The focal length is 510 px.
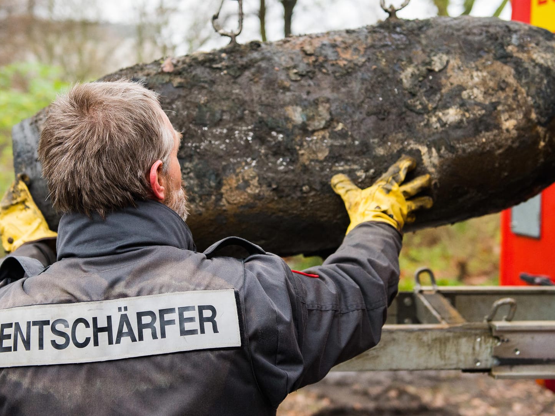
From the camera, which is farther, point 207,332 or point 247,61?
point 247,61

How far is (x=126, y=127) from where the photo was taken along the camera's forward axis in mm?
1167

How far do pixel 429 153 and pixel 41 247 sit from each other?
1.48m

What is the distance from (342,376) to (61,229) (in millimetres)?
3661

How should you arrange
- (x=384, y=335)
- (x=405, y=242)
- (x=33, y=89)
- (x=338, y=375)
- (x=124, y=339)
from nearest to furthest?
(x=124, y=339)
(x=384, y=335)
(x=338, y=375)
(x=33, y=89)
(x=405, y=242)

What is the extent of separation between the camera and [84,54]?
854 cm

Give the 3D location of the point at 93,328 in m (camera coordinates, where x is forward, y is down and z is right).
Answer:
(1.07, 0.25, -0.38)

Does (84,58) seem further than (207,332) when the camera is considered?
Yes

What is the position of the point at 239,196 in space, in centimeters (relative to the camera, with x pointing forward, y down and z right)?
(194, -4, -14)

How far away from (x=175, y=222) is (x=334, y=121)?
91 cm

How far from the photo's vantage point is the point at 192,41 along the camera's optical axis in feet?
24.1

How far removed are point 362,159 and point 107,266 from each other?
1087mm

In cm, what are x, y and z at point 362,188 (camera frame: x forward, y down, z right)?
(191, -7, 32)

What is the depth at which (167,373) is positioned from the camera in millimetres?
1047

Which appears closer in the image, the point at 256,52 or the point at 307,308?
the point at 307,308

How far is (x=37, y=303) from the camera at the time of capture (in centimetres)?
110

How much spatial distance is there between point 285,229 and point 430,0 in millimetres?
5022

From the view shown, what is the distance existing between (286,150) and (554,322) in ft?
3.70

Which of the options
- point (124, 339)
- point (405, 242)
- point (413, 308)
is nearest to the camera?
point (124, 339)

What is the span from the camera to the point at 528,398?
3.97 m

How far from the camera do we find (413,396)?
3.99m

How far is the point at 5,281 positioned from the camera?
128 centimetres

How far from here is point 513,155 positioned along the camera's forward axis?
6.36 ft
